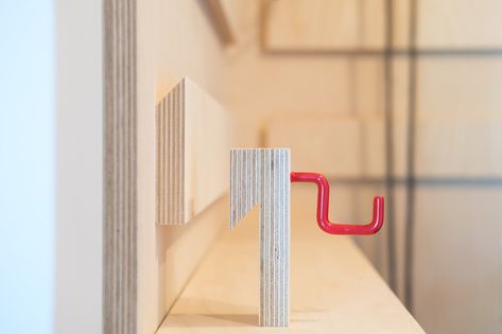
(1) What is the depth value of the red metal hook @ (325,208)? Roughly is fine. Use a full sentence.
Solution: From where the picture was taken, the red metal hook @ (325,208) is about 533 mm away.
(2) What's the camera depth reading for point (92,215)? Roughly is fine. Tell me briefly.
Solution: The photo places point (92,215) at a depth of 485 mm.
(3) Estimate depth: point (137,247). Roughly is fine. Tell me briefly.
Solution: The z-distance from the camera to point (137,247) is 473 mm.
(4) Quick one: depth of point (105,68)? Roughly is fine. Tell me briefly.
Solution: The depth of point (105,68) is 472 mm.
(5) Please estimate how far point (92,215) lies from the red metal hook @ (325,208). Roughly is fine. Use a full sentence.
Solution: The direct distance between point (92,215) and the red metal hook @ (325,208) works out to 138 mm.
